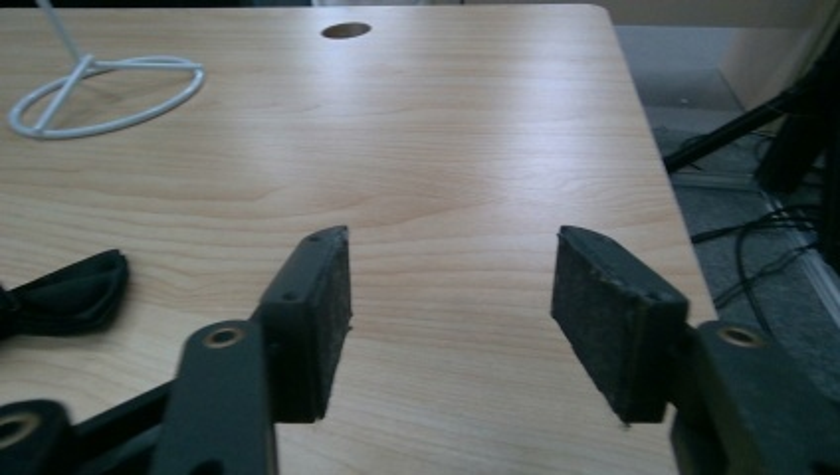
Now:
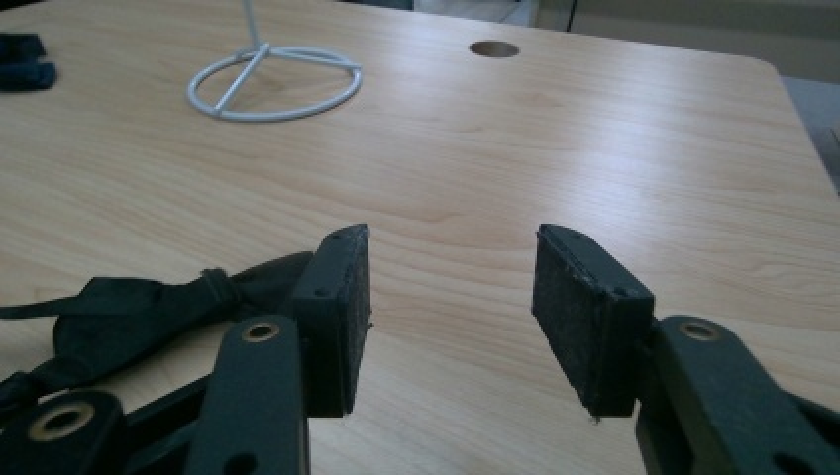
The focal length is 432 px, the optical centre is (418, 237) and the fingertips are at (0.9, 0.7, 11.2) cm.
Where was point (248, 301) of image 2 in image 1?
[34, 308]
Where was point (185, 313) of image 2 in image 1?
out of view
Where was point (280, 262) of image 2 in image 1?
[77, 264]
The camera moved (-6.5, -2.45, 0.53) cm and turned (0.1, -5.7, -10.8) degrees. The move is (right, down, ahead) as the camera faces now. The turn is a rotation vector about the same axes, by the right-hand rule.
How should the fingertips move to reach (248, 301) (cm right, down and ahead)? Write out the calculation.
Same point in image 1: (34, 308)
Lens distortion: small
With the camera's turn undone = (34, 308) rotated by (-0.1, 5.7, 10.8) degrees = (99, 240)
Parallax in x = 99 − 248 = -149 px
Pixels from centre = 99 − 418 = -319 px
Depth = (focal length × move right − pixels from centre × move ahead) / parallax = (432 × (-6.5) − (-319) × 0.53) / (-149) = (-2808 − (-169.07)) / (-149) = -2638.93 / (-149) = 17.7 cm
Right of the camera = (x − centre x) × depth / focal length = (248 − 418) × 17.7 / 432 = -7.0 cm
Down from the camera = (y − centre y) × depth / focal length = (301 − 237) × 17.7 / 432 = 2.6 cm
From the fingertips = (right, down, depth) − fingertips = (-7.0, 2.6, 17.7) − (0.9, 0.7, 11.2) = (-7.9, 1.9, 6.5) cm
Would the fingertips close on that exact spot? no
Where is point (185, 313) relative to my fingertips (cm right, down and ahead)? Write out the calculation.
Same point in image 1: out of view, so can't triangulate
Depth by eye ≈ 16.3 cm
Right of the camera = (x − centre x) × depth / focal length = (185 − 418) × 16.3 / 432 = -8.8 cm
Down from the camera = (y − centre y) × depth / focal length = (313 − 237) × 16.3 / 432 = 2.9 cm
From the fingertips = (right, down, depth) − fingertips = (-8.8, 2.9, 16.3) − (0.9, 0.7, 11.2) = (-9.7, 2.2, 5.1) cm
Would the fingertips close on that exact spot? no
